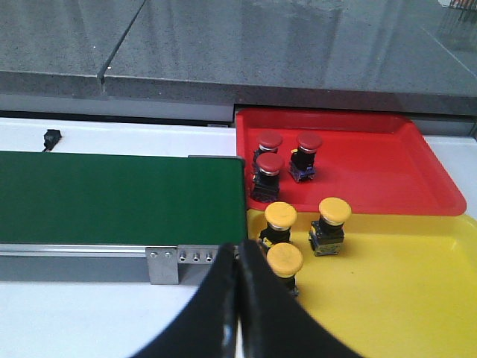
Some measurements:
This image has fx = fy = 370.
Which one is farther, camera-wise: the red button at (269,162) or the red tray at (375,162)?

the red tray

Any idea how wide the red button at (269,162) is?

3.6cm

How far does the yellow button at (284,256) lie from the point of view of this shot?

38.3cm

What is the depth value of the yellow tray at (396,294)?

44.0cm

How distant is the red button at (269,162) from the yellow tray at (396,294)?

22.3cm

